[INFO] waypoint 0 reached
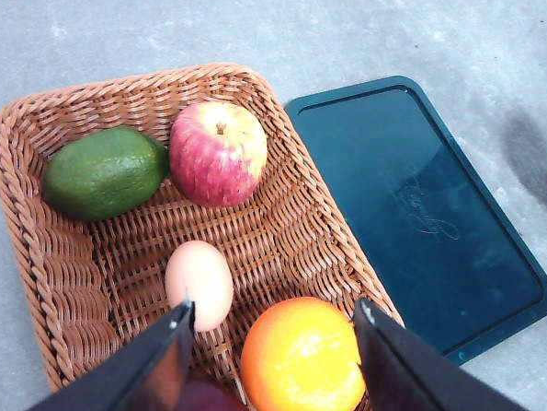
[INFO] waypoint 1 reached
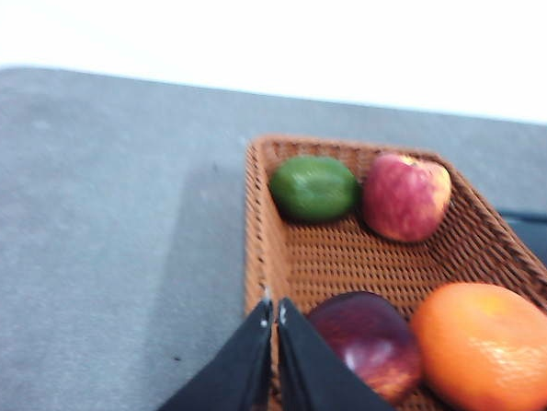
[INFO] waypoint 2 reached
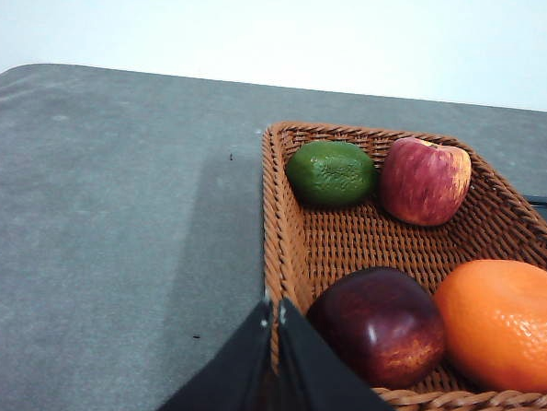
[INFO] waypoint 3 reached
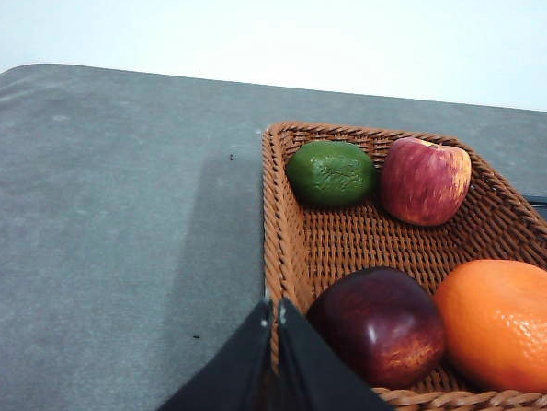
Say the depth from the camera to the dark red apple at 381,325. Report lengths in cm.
19.0 cm
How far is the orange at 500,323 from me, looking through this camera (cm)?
20.2 cm
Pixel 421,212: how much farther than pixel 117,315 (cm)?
7.2 cm
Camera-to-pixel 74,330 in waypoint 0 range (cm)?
23.8 cm
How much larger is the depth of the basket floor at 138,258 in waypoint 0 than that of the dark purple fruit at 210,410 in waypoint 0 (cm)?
8.6 cm
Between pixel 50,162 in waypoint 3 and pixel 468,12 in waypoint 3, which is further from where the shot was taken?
Pixel 468,12 in waypoint 3
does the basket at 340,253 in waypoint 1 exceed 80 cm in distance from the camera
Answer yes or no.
No
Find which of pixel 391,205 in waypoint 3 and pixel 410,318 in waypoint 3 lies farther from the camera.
Pixel 391,205 in waypoint 3
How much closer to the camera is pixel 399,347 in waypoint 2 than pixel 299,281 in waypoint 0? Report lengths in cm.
12.8 cm
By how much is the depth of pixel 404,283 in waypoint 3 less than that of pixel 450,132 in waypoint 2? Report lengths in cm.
40.1 cm
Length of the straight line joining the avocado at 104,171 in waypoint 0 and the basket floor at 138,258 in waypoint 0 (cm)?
6.8 cm
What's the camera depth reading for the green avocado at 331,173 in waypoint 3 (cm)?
34.3 cm
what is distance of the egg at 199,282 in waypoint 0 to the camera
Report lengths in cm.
26.4 cm
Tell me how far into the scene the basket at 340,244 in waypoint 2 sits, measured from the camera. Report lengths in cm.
33.2 cm
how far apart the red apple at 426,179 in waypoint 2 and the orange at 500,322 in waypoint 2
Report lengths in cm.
14.6 cm
